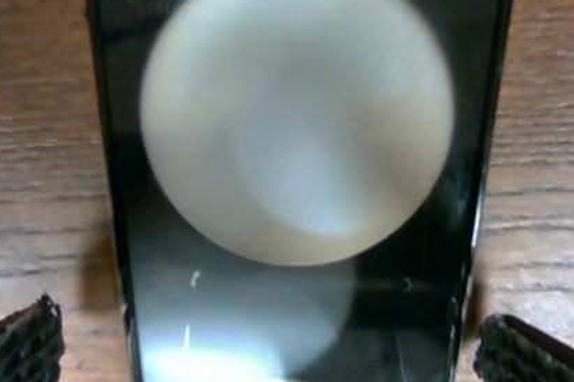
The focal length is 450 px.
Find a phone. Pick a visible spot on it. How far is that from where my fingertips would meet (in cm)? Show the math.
Where the fingertips would meet: at (275, 335), depth ~ 9.5 cm
Phone: at (266, 341), depth ~ 10.1 cm
Forward = object depth - fingertip depth = 10.1 - 9.5 = 0.6 cm
Right of the fingertips ~ -0.2 cm
Down from the fingertips ~ 0.3 cm
Total distance = sqrt(forward**2 + right**2 + down**2) = sqrt(0.6**2 + (-0.2)**2 + 0.3**2) = 0.7 cm
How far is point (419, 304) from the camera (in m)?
0.098
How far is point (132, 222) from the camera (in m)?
0.095
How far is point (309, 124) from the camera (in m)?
0.085
